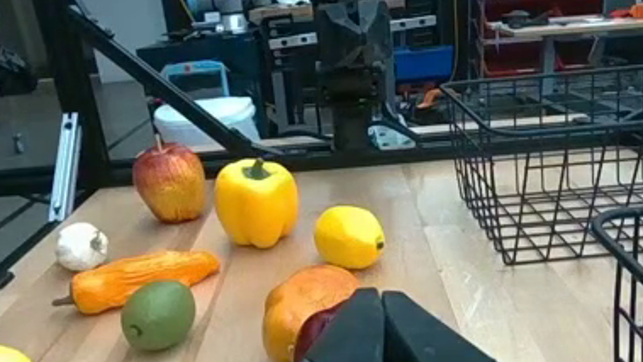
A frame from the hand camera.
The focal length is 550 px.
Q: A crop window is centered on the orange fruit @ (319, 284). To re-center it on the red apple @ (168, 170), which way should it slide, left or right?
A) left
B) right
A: A) left
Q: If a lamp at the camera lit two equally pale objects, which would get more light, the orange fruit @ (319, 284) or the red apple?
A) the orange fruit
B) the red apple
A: A) the orange fruit
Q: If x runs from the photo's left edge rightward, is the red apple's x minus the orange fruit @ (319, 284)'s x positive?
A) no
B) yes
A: A) no
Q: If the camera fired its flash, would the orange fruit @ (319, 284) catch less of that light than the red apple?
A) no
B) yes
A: A) no
